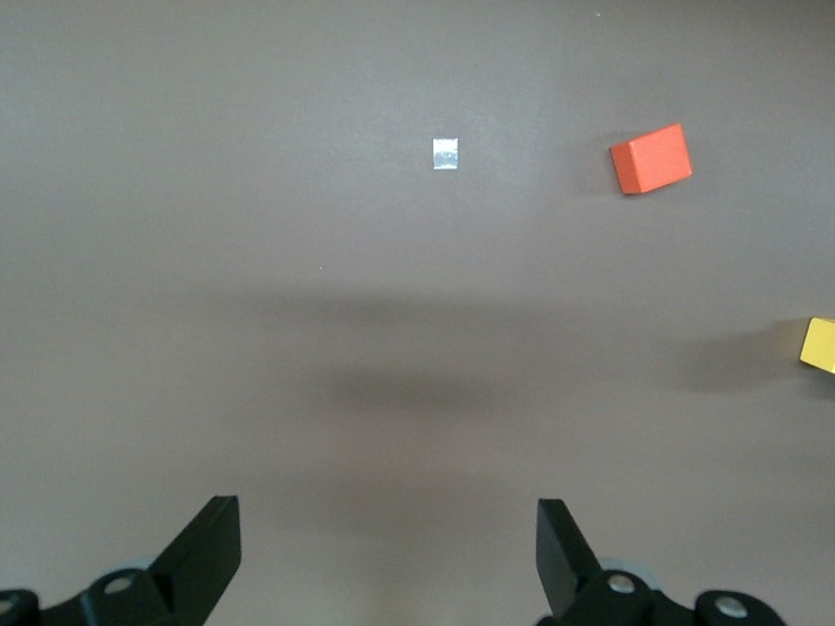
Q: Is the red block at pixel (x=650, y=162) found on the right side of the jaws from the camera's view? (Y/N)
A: Y
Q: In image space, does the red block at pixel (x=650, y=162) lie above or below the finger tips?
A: above
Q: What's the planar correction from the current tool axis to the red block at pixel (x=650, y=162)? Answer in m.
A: 0.219 right, then 0.179 up
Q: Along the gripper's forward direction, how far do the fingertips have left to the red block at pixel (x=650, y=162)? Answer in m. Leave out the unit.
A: 0.313
